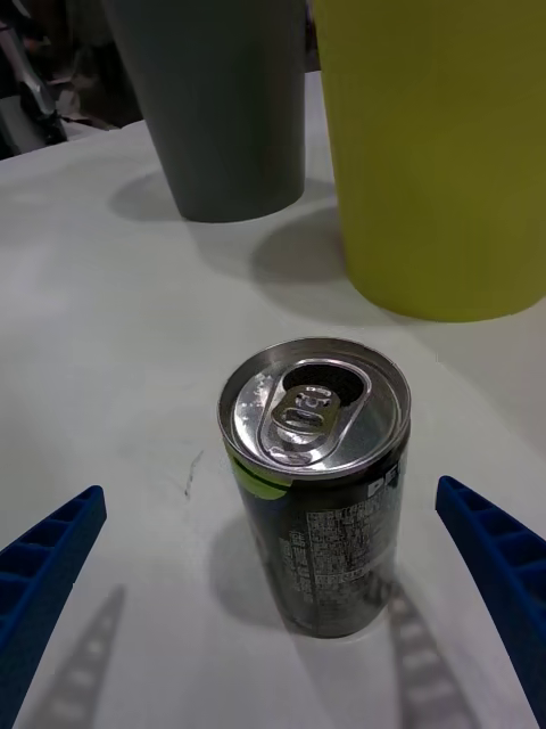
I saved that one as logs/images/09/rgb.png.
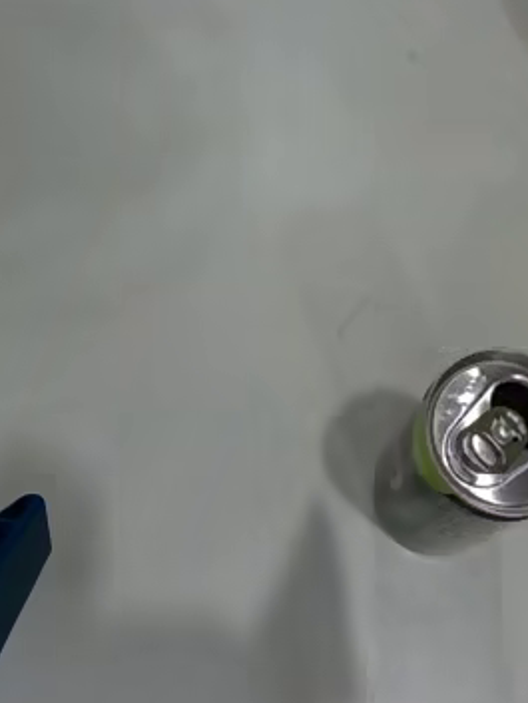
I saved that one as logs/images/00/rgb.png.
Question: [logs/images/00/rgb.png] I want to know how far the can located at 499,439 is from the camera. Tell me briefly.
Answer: About 23.5 centimetres from the camera.

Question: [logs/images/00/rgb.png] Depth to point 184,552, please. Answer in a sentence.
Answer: Its depth is about 31.6 centimetres.

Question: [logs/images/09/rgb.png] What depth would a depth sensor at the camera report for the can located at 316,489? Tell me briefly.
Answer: Around 10.7 centimetres.

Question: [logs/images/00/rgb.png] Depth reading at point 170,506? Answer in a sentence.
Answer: It's 32.2 centimetres away.

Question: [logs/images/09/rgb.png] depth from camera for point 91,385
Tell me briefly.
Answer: Estimated at 29.9 centimetres.

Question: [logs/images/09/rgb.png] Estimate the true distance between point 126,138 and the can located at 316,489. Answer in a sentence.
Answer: It's about 93.3 centimetres.

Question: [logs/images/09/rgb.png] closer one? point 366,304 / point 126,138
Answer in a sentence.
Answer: Point 366,304 is closest.

